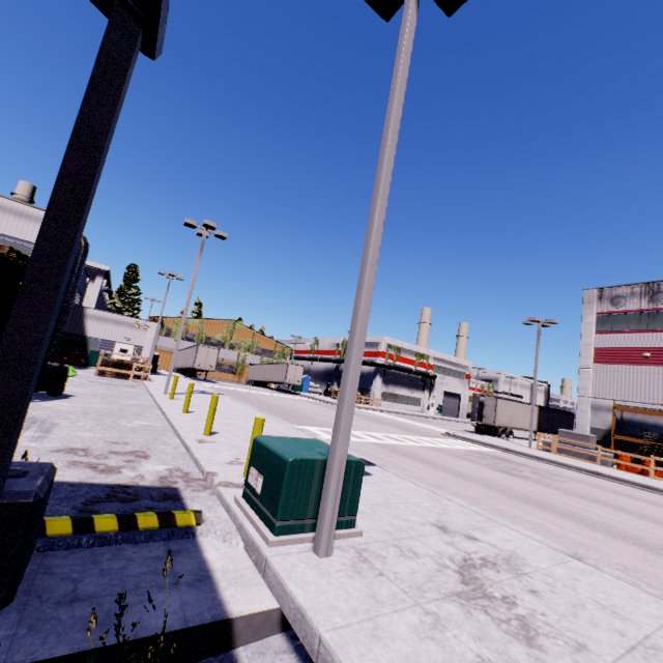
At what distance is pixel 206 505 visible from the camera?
5402 millimetres

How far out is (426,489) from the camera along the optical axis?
8.13m

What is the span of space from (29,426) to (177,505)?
571cm

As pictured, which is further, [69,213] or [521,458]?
[521,458]

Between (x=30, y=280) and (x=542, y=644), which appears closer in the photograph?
(x=30, y=280)

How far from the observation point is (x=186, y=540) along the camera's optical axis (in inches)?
174

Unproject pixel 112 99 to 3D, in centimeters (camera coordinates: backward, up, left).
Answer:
(-313, 219, 207)

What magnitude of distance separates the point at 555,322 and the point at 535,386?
520 centimetres

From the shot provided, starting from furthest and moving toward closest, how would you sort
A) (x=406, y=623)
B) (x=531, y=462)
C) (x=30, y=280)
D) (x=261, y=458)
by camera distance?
(x=531, y=462)
(x=261, y=458)
(x=406, y=623)
(x=30, y=280)

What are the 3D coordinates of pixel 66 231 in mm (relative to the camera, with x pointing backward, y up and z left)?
(-2914, 879, 2327)

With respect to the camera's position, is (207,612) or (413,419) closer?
(207,612)

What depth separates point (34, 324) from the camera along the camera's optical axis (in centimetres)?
278

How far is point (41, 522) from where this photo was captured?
362cm

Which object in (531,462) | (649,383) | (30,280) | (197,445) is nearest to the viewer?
(30,280)

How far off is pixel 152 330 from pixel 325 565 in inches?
1298

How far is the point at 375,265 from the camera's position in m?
4.77

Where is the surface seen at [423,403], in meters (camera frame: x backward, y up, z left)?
(-56.56, -12.28, -15.64)

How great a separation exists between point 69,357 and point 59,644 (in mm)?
31883

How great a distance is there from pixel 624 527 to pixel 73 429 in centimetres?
1469

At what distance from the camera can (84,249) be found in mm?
28359

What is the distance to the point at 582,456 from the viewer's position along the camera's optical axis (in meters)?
22.2

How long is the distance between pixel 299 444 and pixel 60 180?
4363 mm

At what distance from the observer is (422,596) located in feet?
12.1
